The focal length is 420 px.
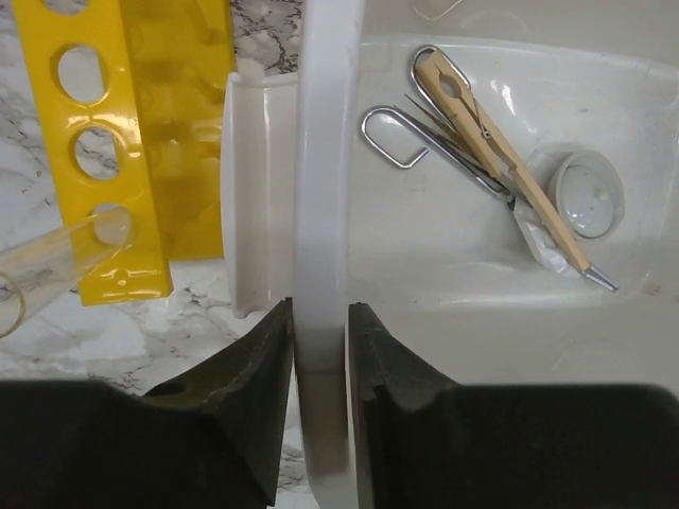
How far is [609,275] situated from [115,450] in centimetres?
38.9

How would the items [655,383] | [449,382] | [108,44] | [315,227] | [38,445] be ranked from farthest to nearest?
[655,383] → [108,44] → [315,227] → [449,382] → [38,445]

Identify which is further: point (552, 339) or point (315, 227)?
point (552, 339)

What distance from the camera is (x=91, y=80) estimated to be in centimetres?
24.3

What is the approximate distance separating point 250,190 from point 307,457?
89mm

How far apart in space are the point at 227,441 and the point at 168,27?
0.795 ft

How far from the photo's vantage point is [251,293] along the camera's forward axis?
0.152 meters

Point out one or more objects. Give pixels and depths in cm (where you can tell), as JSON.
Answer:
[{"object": "clear tube", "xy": [54, 264]}, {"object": "small round clear dish", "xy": [587, 192]}, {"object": "tan wooden peg", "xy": [487, 144], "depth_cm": 27.4}]

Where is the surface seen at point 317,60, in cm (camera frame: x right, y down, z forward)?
(-0.6, -4.8, 9.9)

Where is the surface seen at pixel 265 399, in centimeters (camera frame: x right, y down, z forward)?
(-1.8, 3.2, 9.5)

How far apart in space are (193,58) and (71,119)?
93 mm

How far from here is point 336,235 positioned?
110 mm

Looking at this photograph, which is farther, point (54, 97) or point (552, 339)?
point (552, 339)

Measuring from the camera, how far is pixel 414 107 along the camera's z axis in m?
0.280

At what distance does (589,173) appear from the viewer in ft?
0.961

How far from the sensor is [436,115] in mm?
284

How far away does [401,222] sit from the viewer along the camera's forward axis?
0.980 feet

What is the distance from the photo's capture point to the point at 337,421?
0.404 feet
